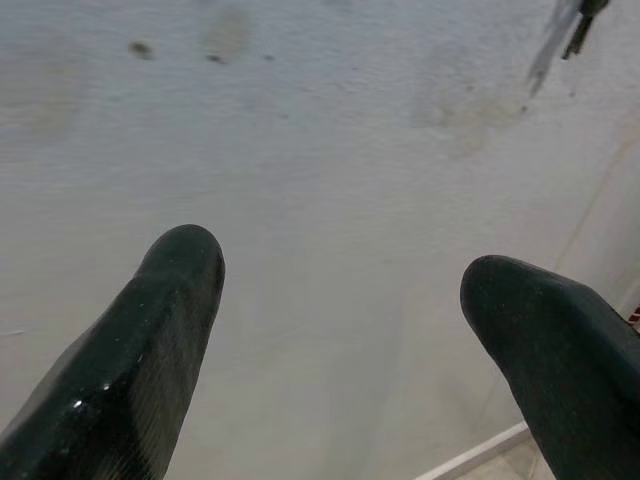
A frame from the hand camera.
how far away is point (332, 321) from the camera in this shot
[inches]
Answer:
I'd estimate 13.9 inches.
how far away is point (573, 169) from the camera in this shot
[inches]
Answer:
I'd estimate 15.2 inches.
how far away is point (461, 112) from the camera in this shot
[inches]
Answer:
I'd estimate 11.3 inches.
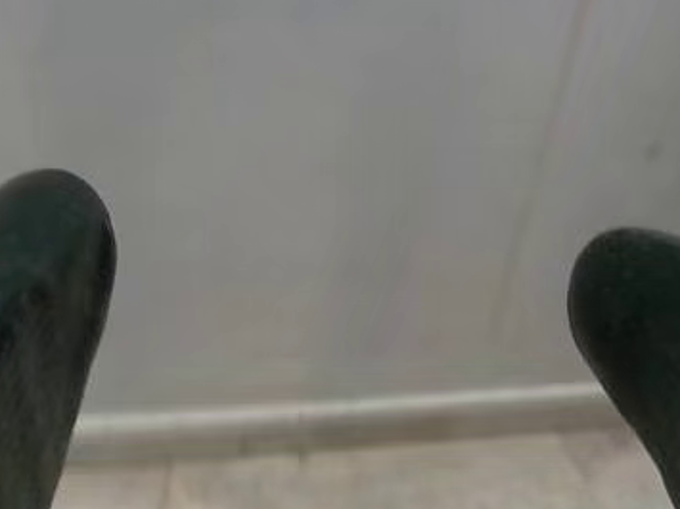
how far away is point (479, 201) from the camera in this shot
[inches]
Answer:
I'd estimate 32.4 inches.
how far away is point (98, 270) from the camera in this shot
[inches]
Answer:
I'd estimate 3.6 inches.
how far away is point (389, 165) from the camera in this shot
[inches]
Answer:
I'd estimate 30.4 inches.
